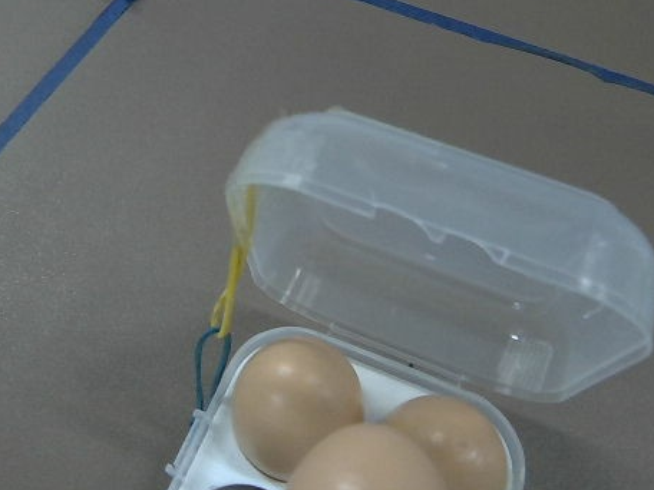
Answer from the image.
- camera depth of the point at (410, 168): 0.145 m
- camera depth of the point at (39, 215): 0.295 m
- camera depth of the point at (115, 403): 0.256 m
- camera depth of the point at (509, 52): 0.361 m
- camera depth of the point at (264, 168): 0.149 m
- camera depth of the point at (136, 30): 0.355 m
